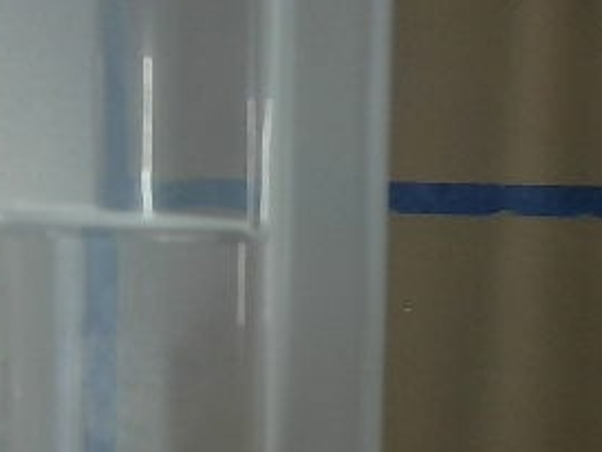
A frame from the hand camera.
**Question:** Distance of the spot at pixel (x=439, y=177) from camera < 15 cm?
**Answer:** No.

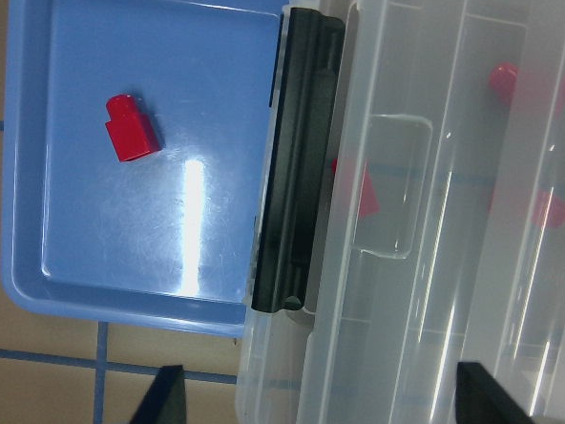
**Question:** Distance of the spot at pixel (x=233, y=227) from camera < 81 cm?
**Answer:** Yes.

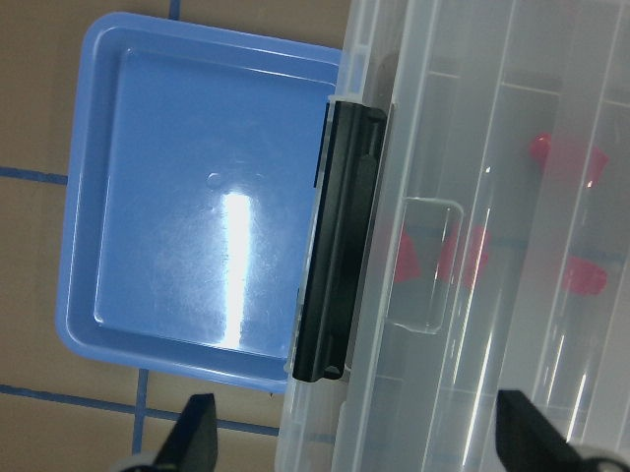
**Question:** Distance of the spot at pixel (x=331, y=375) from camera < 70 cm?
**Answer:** Yes.

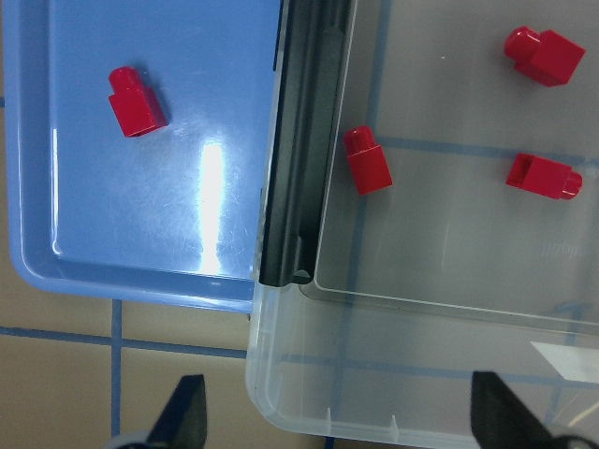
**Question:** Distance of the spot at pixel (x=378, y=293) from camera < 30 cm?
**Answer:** No.

